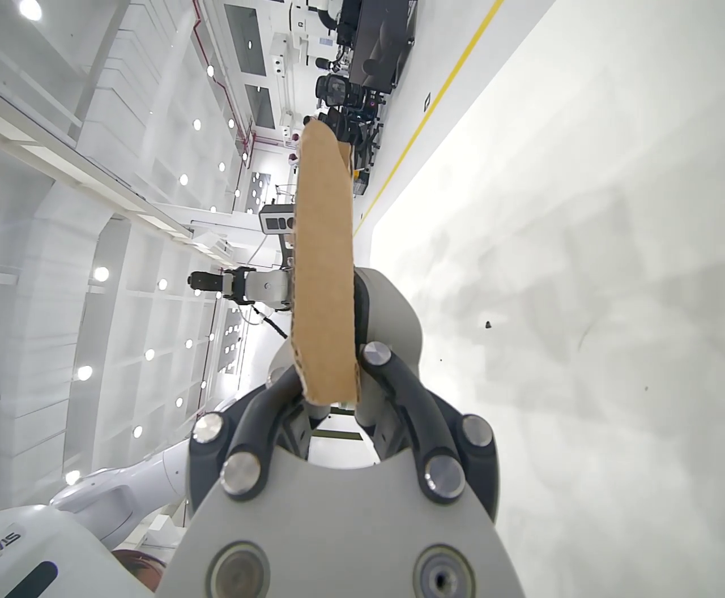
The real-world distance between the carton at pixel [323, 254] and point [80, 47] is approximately 5.64 m.
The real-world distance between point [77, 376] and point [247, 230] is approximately 3.68 m.
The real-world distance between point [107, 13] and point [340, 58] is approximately 3.65 m.
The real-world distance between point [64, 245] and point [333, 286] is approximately 5.33 m.
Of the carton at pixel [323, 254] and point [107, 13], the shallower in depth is the carton at pixel [323, 254].
